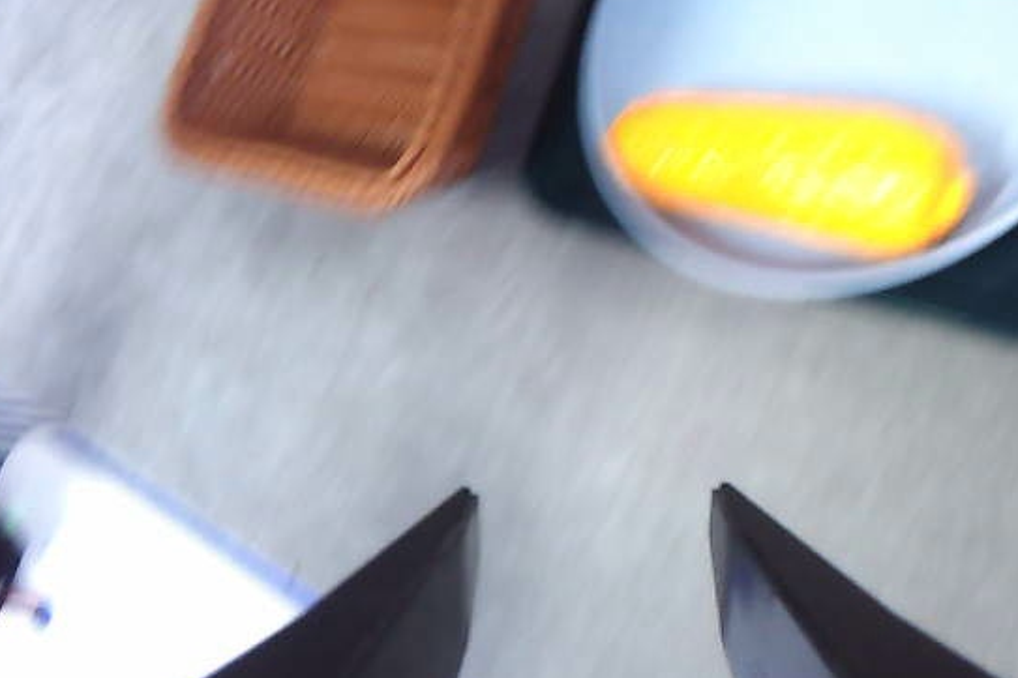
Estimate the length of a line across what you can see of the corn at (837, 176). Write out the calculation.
True size ≈ 13.5 cm
Edges: (608, 153), (972, 191)
Size in pixels = √((972 - 608)² + (191 - 153)²) = 366 px
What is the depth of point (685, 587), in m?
0.312
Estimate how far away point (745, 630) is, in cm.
10.2
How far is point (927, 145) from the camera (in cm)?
26.6
